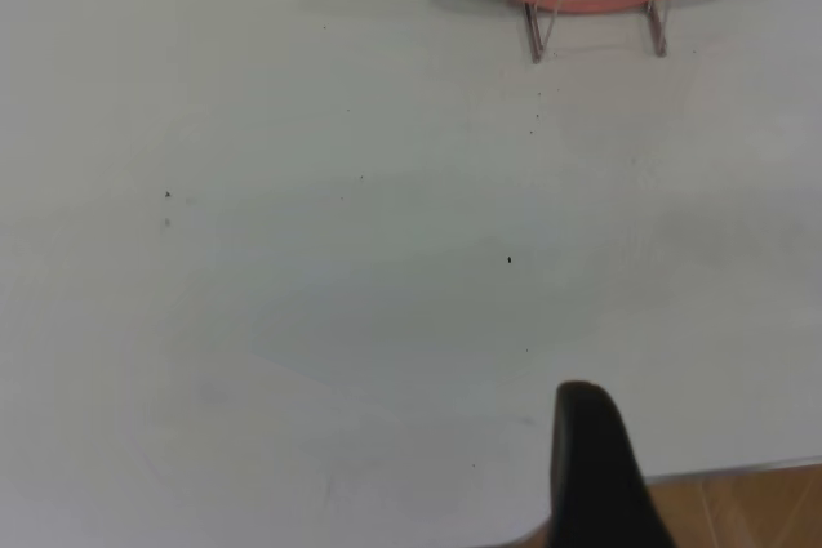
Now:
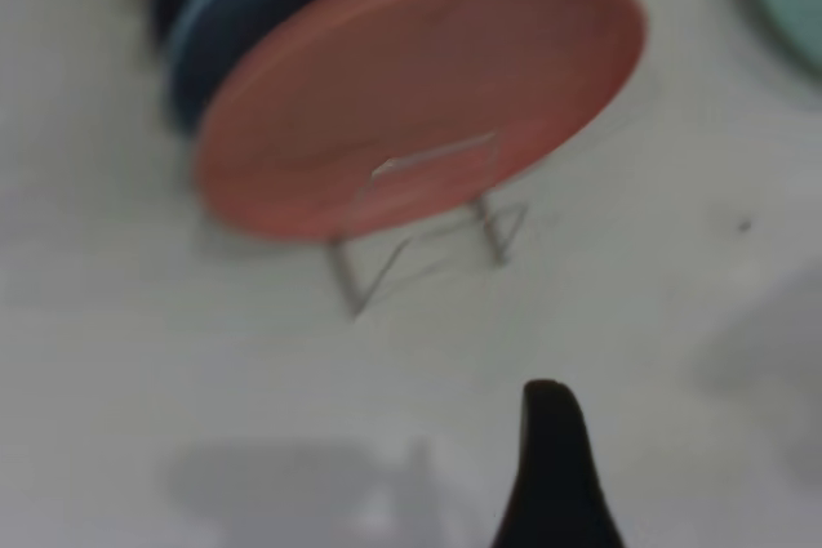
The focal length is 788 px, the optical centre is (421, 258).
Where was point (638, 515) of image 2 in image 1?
[736, 255]
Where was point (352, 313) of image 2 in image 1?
[530, 63]
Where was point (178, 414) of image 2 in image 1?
[384, 93]
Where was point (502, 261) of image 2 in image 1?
[661, 52]
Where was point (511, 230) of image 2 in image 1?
[676, 33]
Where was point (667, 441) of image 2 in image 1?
[778, 209]
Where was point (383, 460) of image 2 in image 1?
[526, 161]
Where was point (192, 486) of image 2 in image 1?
[380, 138]
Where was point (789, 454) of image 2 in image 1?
out of view
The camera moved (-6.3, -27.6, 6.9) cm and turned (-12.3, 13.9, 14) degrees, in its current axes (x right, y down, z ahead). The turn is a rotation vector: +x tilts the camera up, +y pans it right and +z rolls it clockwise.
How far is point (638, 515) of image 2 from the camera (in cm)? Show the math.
In image 1: (736, 255)
Lens distortion: small
Without the rotation = (736, 255) rotated by (12.3, -13.9, -14) degrees = (508, 38)
Parallax in y = 38 - 515 = -477 px
Pixels from centre = 38 - 258 = -220 px
Depth = (focal length * move down - pixels from centre * move ahead) / parallax = (788 * (-27.6) - (-220) * 6.9) / (-477) = (-21748.8 - (-1518)) / (-477) = -20230.8 / (-477) = 42.4 cm
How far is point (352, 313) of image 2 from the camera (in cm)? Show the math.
In image 1: (530, 63)
Lens distortion: small
Without the rotation = (530, 63) rotated by (12.3, -13.9, -14) degrees = (263, -129)
Parallax in y = -129 - 313 = -442 px
Pixels from centre = -129 - 258 = -387 px
Depth = (focal length * move down - pixels from centre * move ahead) / parallax = (788 * (-27.6) - (-387) * 6.9) / (-442) = (-21748.8 - (-2670.3)) / (-442) = -19078.5 / (-442) = 43.2 cm
